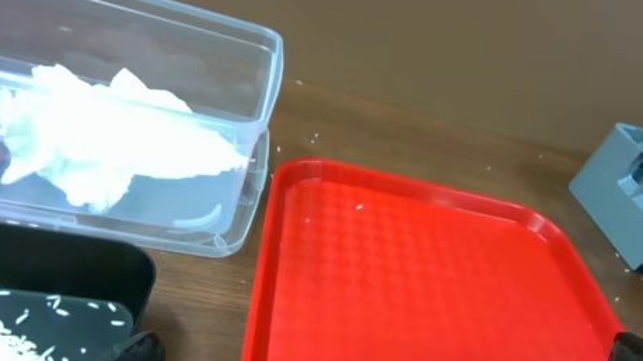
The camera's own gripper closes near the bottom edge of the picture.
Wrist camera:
from the fingertips, is the tissue at (x=91, y=136) under 200 millimeters away
No.
How far forward, along the gripper's axis, is the red tray at (x=434, y=325) from the tips of the jaws?
184 millimeters.
By how much, and which way, is the red tray at (x=434, y=325) off to the side of the gripper?
Right 33 millimeters.
